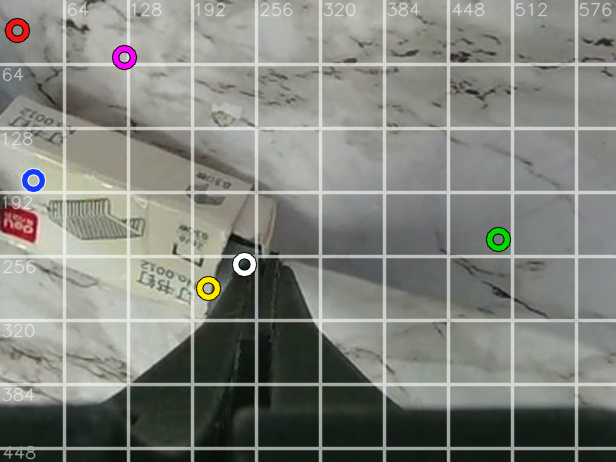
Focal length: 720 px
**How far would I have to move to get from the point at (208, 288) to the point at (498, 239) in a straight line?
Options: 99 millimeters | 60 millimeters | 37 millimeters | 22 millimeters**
60 millimeters

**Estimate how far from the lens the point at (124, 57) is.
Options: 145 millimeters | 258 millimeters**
145 millimeters

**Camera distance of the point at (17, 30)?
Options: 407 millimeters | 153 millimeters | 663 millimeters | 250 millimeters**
153 millimeters

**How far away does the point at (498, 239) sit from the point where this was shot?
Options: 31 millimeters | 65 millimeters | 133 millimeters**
133 millimeters

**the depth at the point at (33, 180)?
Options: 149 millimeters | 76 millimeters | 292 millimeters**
149 millimeters

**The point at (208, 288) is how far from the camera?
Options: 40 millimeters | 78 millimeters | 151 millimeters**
151 millimeters

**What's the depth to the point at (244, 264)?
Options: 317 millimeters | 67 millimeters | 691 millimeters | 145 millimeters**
145 millimeters

